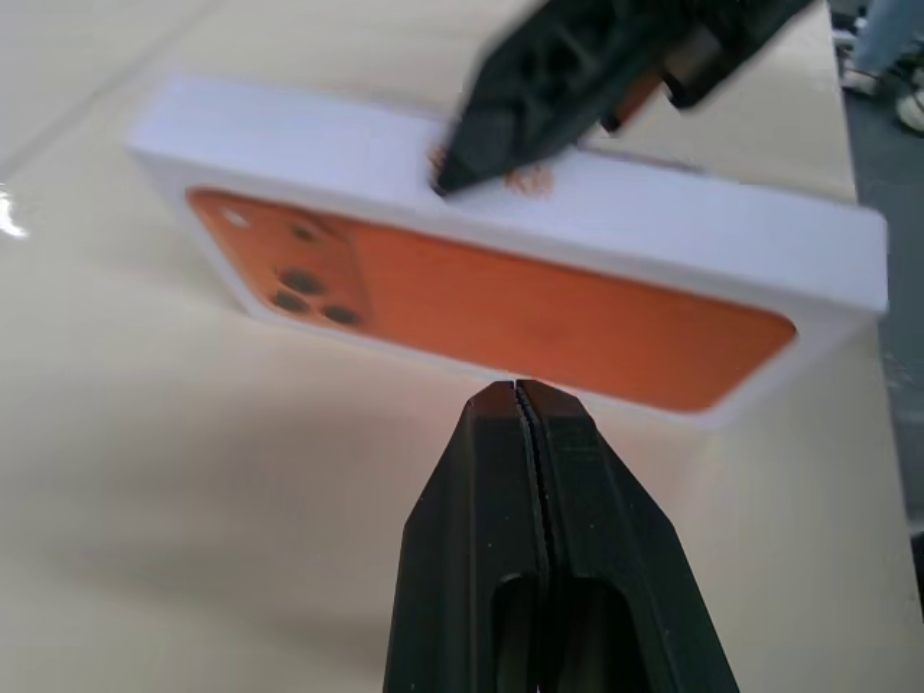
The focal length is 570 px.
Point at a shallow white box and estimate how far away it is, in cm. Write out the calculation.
Location: (669, 292)
Endpoints: (154, 182), (854, 331)
Size in the image = √((854 - 154)² + (331 - 182)²) = 716 px
Real size ≈ 17.9 cm
Distance from the camera = focal length × real size / size in the image = 570 × 17.9 / 716 = 14.2 cm
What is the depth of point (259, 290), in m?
0.19
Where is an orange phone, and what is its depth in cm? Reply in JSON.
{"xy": [367, 273], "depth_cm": 16.3}
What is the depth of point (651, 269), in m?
0.13
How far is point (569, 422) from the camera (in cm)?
7.6
